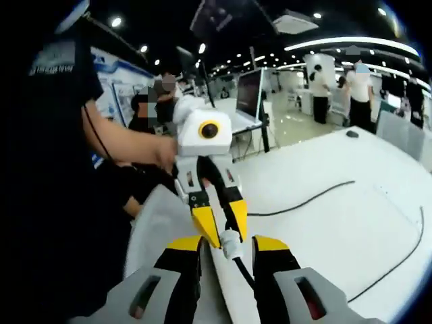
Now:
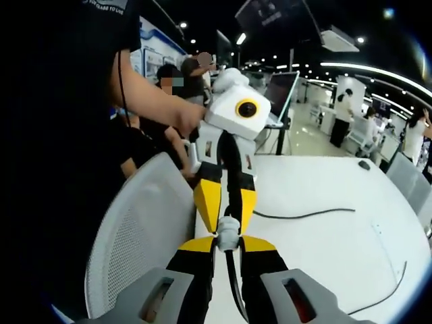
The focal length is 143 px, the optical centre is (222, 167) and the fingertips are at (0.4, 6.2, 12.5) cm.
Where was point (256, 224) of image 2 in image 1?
[263, 224]
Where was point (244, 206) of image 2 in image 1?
[237, 216]
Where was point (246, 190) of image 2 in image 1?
[235, 201]
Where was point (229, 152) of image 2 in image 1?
[210, 172]
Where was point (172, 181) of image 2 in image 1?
[175, 208]
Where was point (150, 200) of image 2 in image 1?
[162, 230]
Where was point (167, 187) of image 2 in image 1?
[172, 215]
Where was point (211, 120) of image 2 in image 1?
[183, 152]
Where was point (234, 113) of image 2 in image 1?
[200, 138]
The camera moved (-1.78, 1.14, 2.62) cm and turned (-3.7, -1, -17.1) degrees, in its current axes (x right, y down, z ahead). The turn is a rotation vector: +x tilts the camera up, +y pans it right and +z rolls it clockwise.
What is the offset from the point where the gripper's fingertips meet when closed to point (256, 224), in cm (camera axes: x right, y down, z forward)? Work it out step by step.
In image 1: (263, 224)
Lens distortion: small
With the camera's turn undone = (263, 224) rotated by (3.7, 1, 17.1) degrees = (248, 223)
Disparity in x = 248 - 256 = -8 px, too small to triangulate
Depth by eye ≈ 33.1 cm
Right of the camera ≈ 8.4 cm
Down from the camera ≈ 14.1 cm
From the fingertips = (right, down, depth) - fingertips = (8.4, 14.1, 33.1) - (0.4, 6.2, 12.5) = (8.0, 7.9, 20.6) cm
Between the fingers? no
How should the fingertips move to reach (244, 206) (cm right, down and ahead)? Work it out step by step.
In image 1: (237, 216)
Lens distortion: too large to triangulate
Depth by eye ≈ 14.6 cm
Right of the camera = (x - centre x) × depth / focal length = (244 - 222) × 14.6 / 143 = 2.2 cm
Down from the camera = (y - centre y) × depth / focal length = (206 - 167) × 14.6 / 143 = 4.0 cm
From the fingertips = (right, down, depth) - fingertips = (2.2, 4.0, 14.6) - (0.4, 6.2, 12.5) = (1.8, -2.2, 2.1) cm
Between the fingers? no
